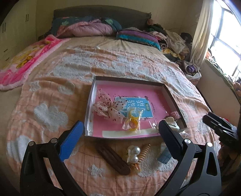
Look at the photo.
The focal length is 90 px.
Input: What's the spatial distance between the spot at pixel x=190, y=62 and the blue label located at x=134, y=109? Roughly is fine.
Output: 72 inches
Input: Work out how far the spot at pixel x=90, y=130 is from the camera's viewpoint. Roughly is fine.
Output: 9 inches
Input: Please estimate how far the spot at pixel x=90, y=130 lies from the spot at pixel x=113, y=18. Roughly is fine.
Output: 78 inches
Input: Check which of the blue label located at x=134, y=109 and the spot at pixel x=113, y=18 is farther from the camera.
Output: The spot at pixel x=113, y=18
